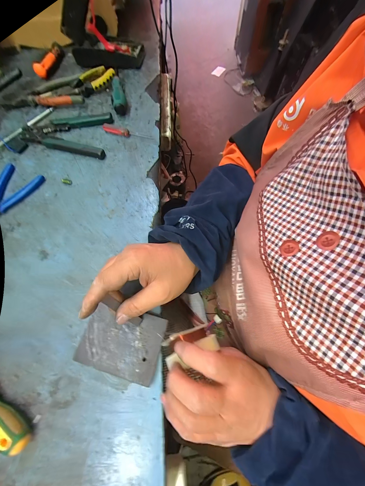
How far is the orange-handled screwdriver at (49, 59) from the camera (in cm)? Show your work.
Edges: (36, 74), (62, 49)
Real span across the view ≈ 8.8 cm
Span in the image = sqrt((62 - 36)^2 + (74 - 49)^2) = 36 px
Focal length ≈ 190 px
Distance = focal length * real span / span in the image = 190 * 8.8 / 36 = 46.4 cm
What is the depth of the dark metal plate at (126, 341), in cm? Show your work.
Edges: (84, 329), (160, 354)
Real span across the view ≈ 10.4 cm
Span in the image = sqrt((160 - 84)^2 + (354 - 329)^2) = 80 px
Distance = focal length * real span / span in the image = 190 * 10.4 / 80 = 24.7 cm
